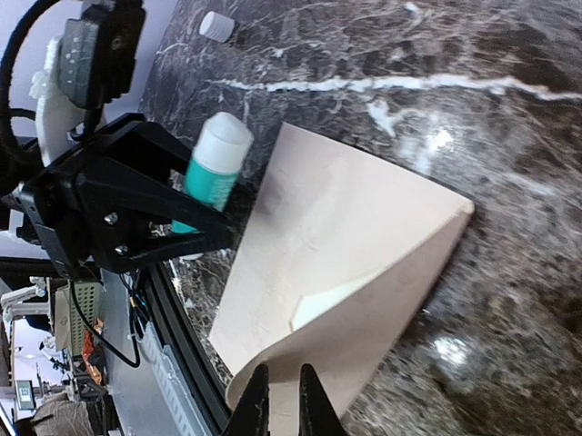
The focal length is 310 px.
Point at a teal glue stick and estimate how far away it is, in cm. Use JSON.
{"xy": [219, 153], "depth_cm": 12.5}
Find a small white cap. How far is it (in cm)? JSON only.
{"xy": [216, 26], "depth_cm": 22.6}
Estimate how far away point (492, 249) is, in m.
0.086
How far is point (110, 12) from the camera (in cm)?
9.5
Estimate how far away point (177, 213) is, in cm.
13.7
